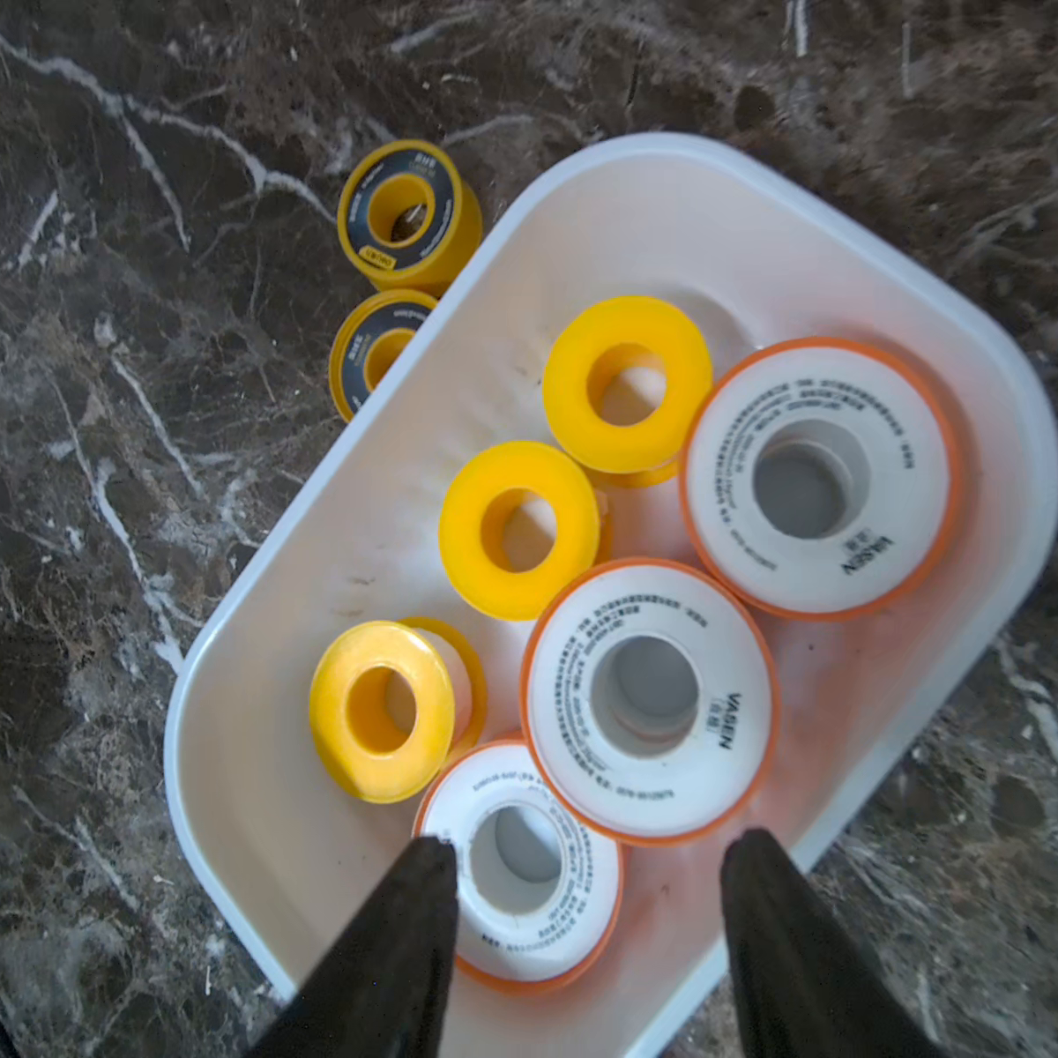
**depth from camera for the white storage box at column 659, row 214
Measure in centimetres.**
18.5

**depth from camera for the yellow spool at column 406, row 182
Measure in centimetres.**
23.8

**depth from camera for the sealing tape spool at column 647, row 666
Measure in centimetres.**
17.5

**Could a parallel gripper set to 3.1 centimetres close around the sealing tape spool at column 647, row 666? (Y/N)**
N

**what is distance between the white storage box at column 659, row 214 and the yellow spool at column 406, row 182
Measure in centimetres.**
11.6

